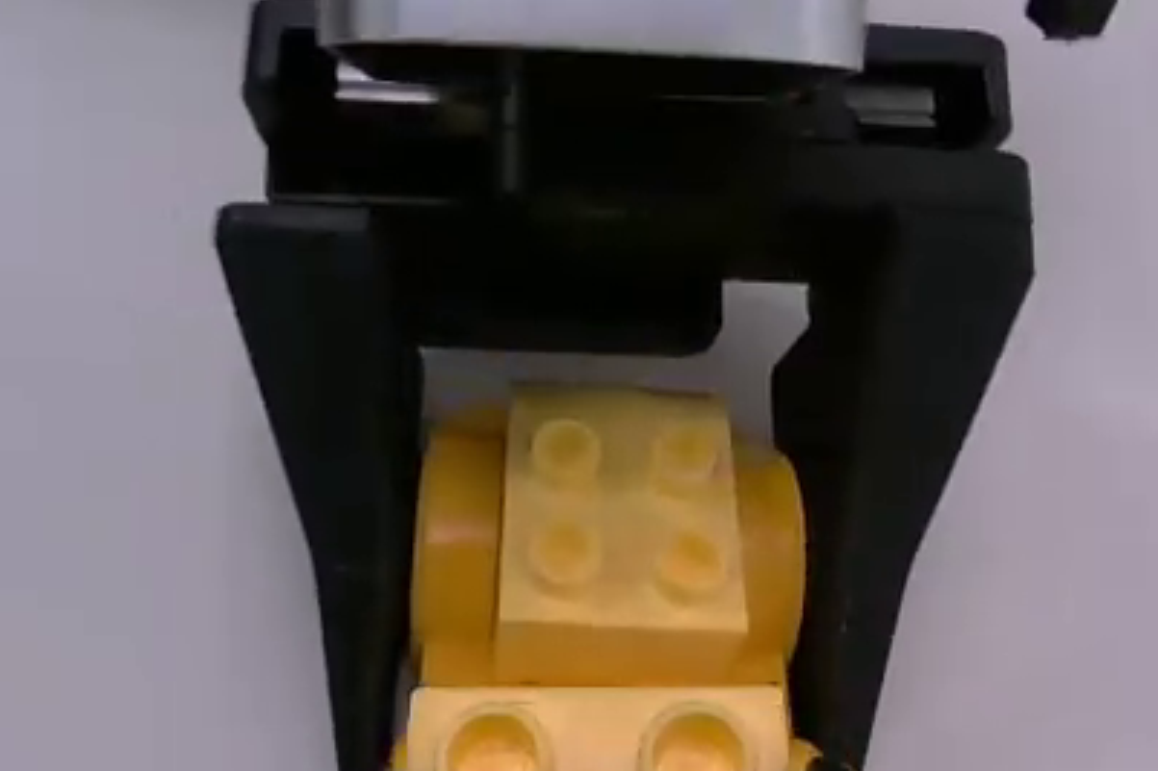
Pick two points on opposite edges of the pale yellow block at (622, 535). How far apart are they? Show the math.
Actual span: about 3.1 cm
Endpoints: (503, 535), (740, 535)
Span in the image = 740 - 503 = 237 px
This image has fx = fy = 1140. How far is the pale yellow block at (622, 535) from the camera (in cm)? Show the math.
Depth = focal length * actual span / span in the image = 1140 * 3.1 / 237 = 14.9 cm
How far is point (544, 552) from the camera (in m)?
0.144
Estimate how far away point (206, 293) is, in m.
0.216
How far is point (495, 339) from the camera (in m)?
0.187
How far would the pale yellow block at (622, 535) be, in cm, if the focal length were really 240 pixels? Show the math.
Depth = focal length * actual span / span in the image = 240 * 3.1 / 237 = 3.1 cm
